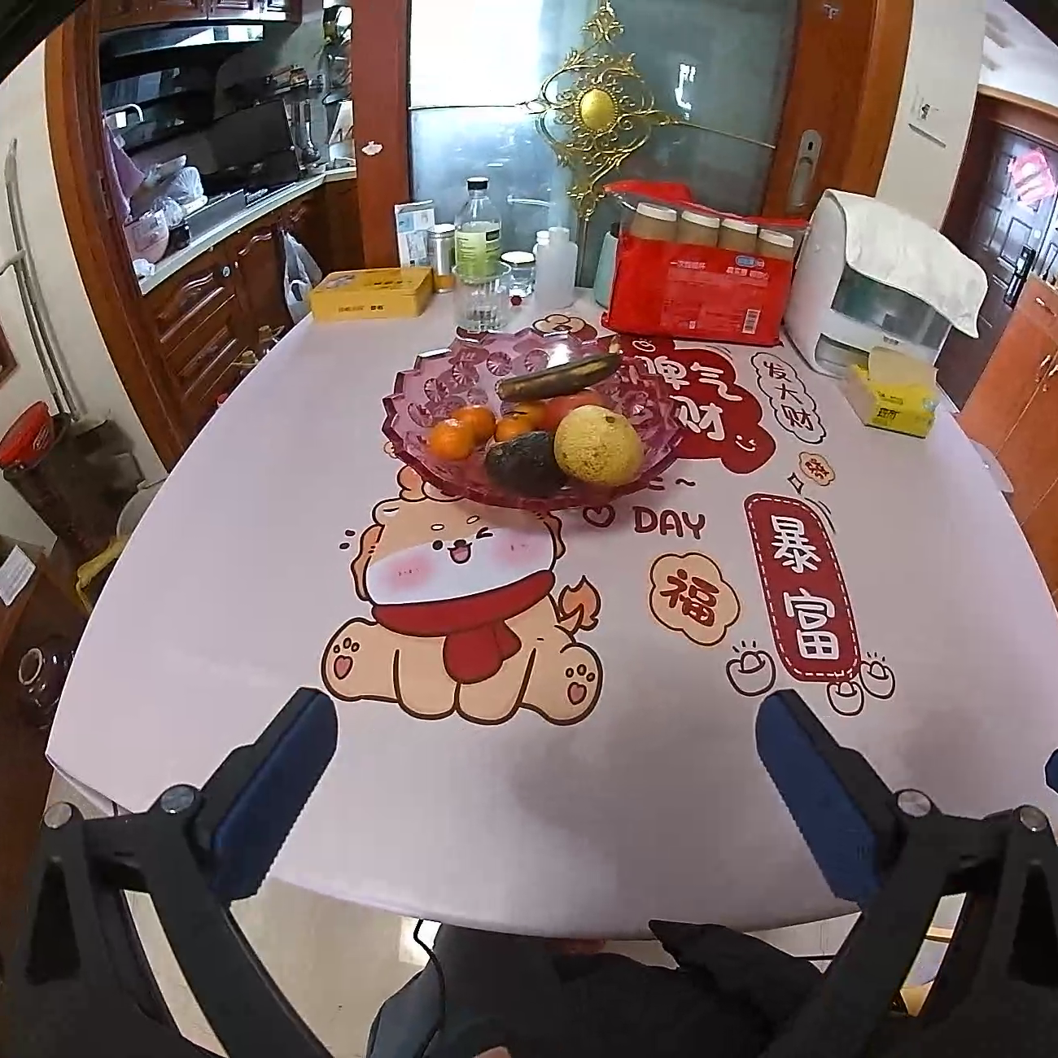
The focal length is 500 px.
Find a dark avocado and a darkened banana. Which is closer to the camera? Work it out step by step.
Dark avocado: pixel (525, 461), depth ≈ 39.2 cm
Darkened banana: pixel (561, 374), depth ≈ 44.9 cm
Compare the depths: 39.2 < 44.9
Closer to the camera: dark avocado
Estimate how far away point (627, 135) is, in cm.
57.5
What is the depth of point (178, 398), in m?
1.129
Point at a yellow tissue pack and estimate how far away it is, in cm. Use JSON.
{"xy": [894, 396], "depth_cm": 56.0}
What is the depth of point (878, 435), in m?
0.584
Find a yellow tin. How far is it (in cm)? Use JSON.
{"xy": [372, 294], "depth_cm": 64.8}
